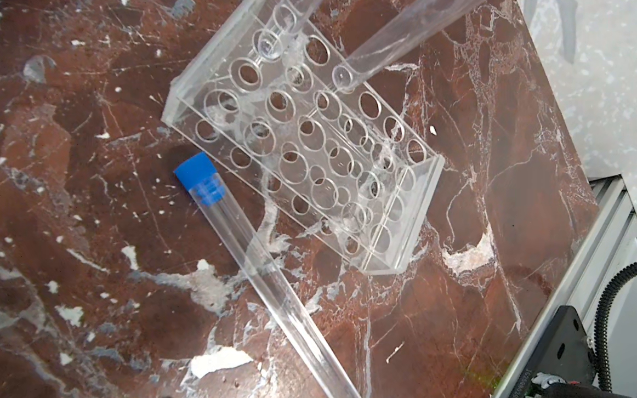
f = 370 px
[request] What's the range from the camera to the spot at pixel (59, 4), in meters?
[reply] Roughly 0.171m
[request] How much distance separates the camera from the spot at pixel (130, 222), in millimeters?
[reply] Roughly 168mm
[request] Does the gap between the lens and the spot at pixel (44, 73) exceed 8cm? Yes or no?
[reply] Yes
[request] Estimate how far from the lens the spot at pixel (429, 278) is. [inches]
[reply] Roughly 9.7in
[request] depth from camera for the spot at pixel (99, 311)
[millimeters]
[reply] Roughly 157mm
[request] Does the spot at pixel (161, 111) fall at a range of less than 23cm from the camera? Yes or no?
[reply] Yes
